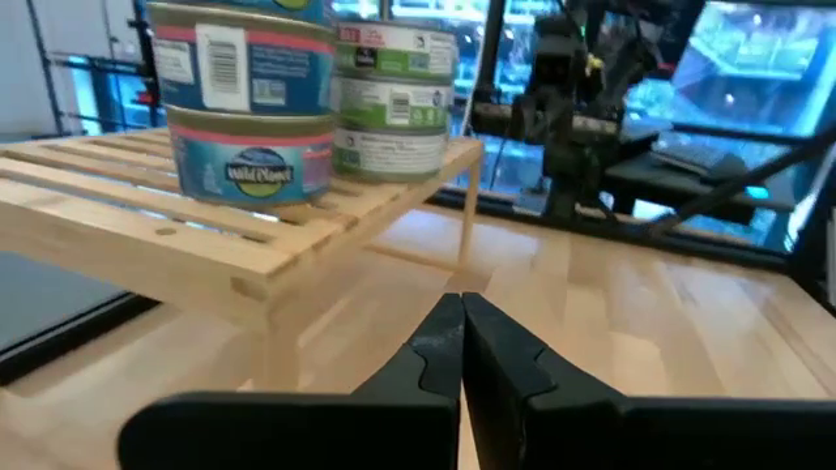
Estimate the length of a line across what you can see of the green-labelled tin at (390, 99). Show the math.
Physical size ≈ 2.8 cm
Edges: (388, 128), (392, 80)
Size in pixels = sqrt((392 - 388)^2 + (128 - 80)^2) = 48 px
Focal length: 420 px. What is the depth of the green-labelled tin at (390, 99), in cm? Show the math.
Depth = focal length * physical size / size in pixels = 420 * 2.8 / 48 = 24.5 cm
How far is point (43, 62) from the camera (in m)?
3.66
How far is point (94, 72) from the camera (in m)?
3.52
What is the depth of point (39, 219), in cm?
17.9
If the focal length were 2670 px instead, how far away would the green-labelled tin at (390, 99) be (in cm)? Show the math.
Depth = focal length * physical size / size in pixels = 2670 * 2.8 / 48 = 155.7 cm
